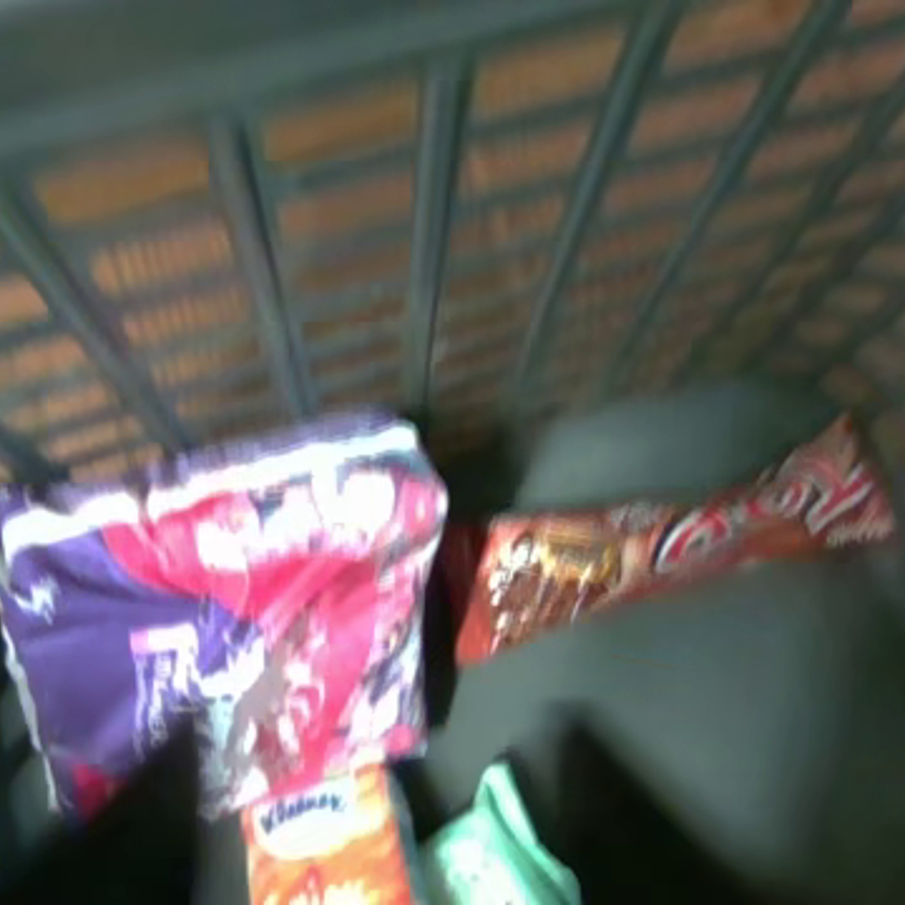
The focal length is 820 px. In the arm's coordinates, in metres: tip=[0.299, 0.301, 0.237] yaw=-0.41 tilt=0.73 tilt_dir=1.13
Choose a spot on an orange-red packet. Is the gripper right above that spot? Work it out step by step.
Orange-red packet: at (323, 833)
Spot straight below the gripper: (354, 709)
Gap right in the picture ≈ -0.009 m
Gap up in the picture ≈ -0.038 m
Picture right, in the arm's axes = (cos(yaw), sin(yaw)) = (cos(-0.41), sin(-0.41)) = (0.917, -0.399)
Picture up, in the arm's axes = (-sin(yaw), cos(yaw)) = (0.399, 0.917)
Move = gap right × picture right + gap up × picture up = -0.009 × (0.917, -0.399) + (-0.038) × (0.399, 0.917) = (-0.023, -0.031) m
Goal = tip + move = (0.299, 0.301) + (-0.023, -0.031) = (0.276, 0.270) m
Length of the move = √((-0.023)² + (-0.031)²) = 0.039 m
Lined up (within 0.02 m)? 0.039 ≥ 0.02, so no
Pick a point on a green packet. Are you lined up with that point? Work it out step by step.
Green packet: at (488, 863)
Spot straight below the gripper: (354, 709)
Gap right in the picture ≈ 0.045 m
Gap up in the picture ≈ -0.049 m
Picture right, in the arm's axes = (cos(yaw), sin(yaw)) = (cos(-0.41), sin(-0.41)) = (0.917, -0.399)
Picture up, in the arm's axes = (-sin(yaw), cos(yaw)) = (0.399, 0.917)
Move = gap right × picture right + gap up × picture up = 0.045 × (0.917, -0.399) + (-0.049) × (0.399, 0.917) = (0.022, -0.063) m
Goal = tip + move = (0.299, 0.301) + (0.022, -0.063) = (0.321, 0.238) m
Length of the move = √(0.022² + (-0.063)²) = 0.067 m
Lined up (within 0.02 m)? 0.067 ≥ 0.02, so no
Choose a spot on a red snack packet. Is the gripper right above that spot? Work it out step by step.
Red snack packet: at (539, 569)
Spot straight below the gripper: (354, 709)
Gap right in the picture ≈ 0.065 m
Gap up in the picture ≈ 0.048 m
Picture right, in the arm's axes = (cos(yaw), sin(yaw)) = (cos(-0.41), sin(-0.41)) = (0.917, -0.399)
Picture up, in the arm's axes = (-sin(yaw), cos(yaw)) = (0.399, 0.917)
Move = gap right × picture right + gap up × picture up = 0.065 × (0.917, -0.399) + 0.048 × (0.399, 0.917) = (0.079, 0.018) m
Goal = tip + move = (0.299, 0.301) + (0.079, 0.018) = (0.378, 0.319) m
Length of the move = √(0.079² + 0.018²) = 0.081 m
Lined up (within 0.02 m)? 0.081 ≥ 0.02, so no
